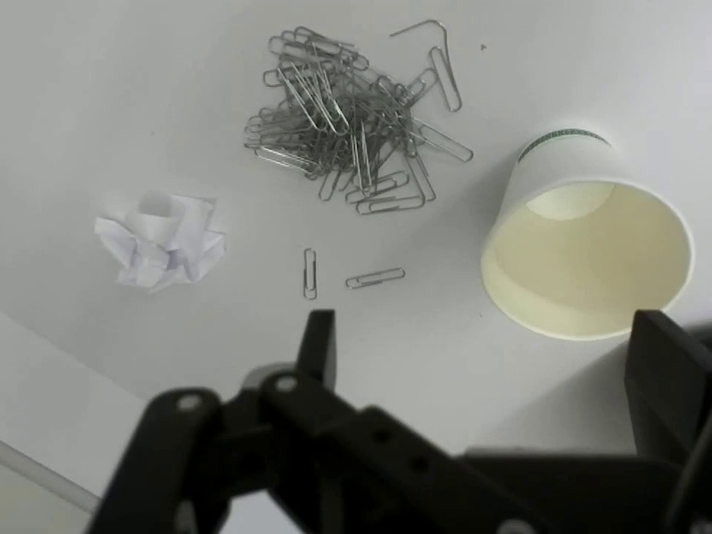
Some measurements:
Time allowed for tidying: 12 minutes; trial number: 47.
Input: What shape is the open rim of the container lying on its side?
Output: The open rim is round.
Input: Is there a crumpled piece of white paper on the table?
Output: Yes, a crumpled piece of white paper is on the table.
Input: Does the point at (338, 439) sit beyond the 9 inches mark from the camera?
Output: no
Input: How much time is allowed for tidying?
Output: The time allowed for tidying is 12 minutes.
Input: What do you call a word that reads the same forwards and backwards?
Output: A word that reads the same forwards and backwards is called a palindrome.
Input: What depth does the camera see the point at (525, 466) at?
Output: about 3.6 inches
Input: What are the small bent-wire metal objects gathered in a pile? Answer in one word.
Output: Paperclips
